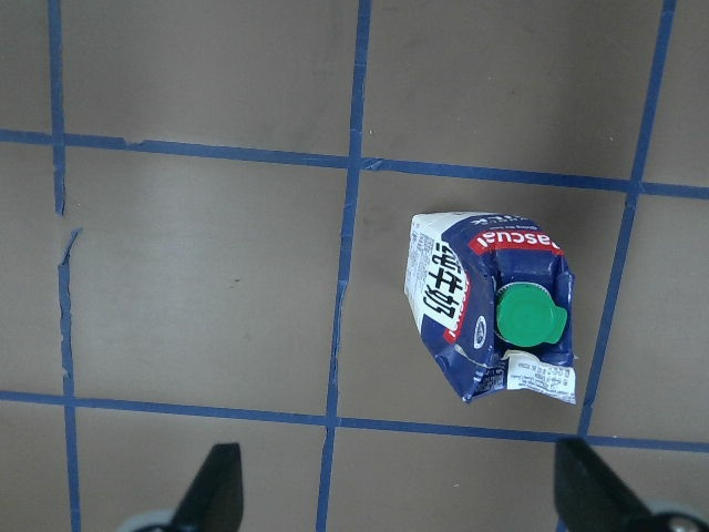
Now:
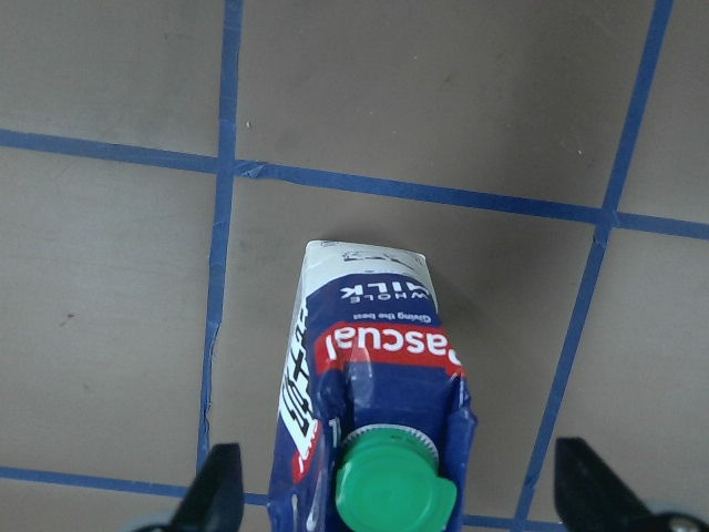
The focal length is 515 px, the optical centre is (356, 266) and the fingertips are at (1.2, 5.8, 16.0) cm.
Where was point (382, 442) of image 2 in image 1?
[522, 288]
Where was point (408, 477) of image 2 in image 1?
[538, 306]
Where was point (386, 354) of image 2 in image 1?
[515, 244]
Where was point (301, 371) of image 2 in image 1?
[443, 280]
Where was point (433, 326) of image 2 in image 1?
[539, 231]
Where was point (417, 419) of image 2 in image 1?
[538, 278]
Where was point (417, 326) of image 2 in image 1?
[530, 231]
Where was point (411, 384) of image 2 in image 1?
[533, 259]
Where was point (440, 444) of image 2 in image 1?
[553, 292]
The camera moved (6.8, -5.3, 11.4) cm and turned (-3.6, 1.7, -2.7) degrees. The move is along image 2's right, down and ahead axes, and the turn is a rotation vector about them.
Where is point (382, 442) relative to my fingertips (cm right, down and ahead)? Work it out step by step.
Match in image 1: (522, 288)
Lens distortion: small
With the camera's turn undone = (522, 288) rotated by (3.6, -1.7, 2.7) degrees = (505, 263)
Parallax in y = 263 - 442 = -179 px
Pixels from centre = 263 - 266 = -3 px
Depth = (focal length × move down - pixels from centre × move ahead) / parallax = (515 × (-5.3) - (-3) × 11.4) / (-179) = (-2729.5 - (-34.2)) / (-179) = -2695.3 / (-179) = 15.1 cm
Right of the camera = (x - centre x) × depth / focal length = (382 - 356) × 15.1 / 515 = 0.8 cm
Down from the camera = (y - centre y) × depth / focal length = (442 - 266) × 15.1 / 515 = 5.2 cm
From the fingertips = (right, down, depth) - fingertips = (0.8, 5.2, 15.1) - (1.2, 5.8, 16.0) = (-0.4, -0.6, -0.9) cm
Would the fingertips close on that exact spot? yes
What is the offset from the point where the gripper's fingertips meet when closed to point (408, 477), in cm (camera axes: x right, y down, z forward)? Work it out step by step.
Match in image 1: (538, 306)
Lens distortion: small
With the camera's turn undone = (538, 306) rotated by (3.6, -1.7, 2.7) degrees = (519, 281)
Parallax in y = 281 - 477 = -196 px
Pixels from centre = 281 - 266 = 15 px
Depth = (focal length × move down - pixels from centre × move ahead) / parallax = (515 × (-5.3) - 15 × 11.4) / (-196) = (-2729.5 - 171) / (-196) = -2900.5 / (-196) = 14.8 cm
Right of the camera = (x - centre x) × depth / focal length = (408 - 356) × 14.8 / 515 = 1.5 cm
Down from the camera = (y - centre y) × depth / focal length = (477 - 266) × 14.8 / 515 = 6.1 cm
From the fingertips = (right, down, depth) - fingertips = (1.5, 6.1, 14.8) - (1.2, 5.8, 16.0) = (0.3, 0.3, -1.2) cm
Would the fingertips close on that exact spot? yes
